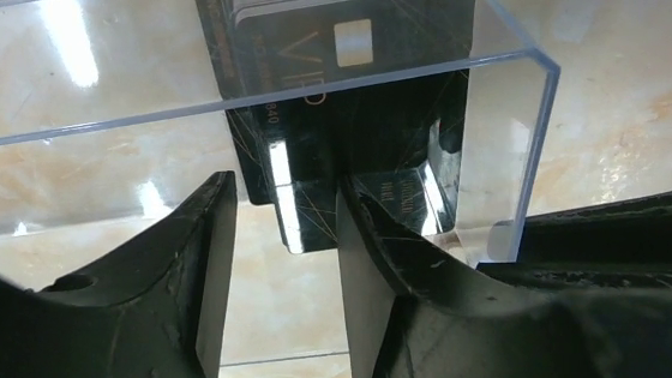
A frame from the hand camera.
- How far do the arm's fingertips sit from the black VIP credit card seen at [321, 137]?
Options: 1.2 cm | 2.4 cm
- 2.4 cm
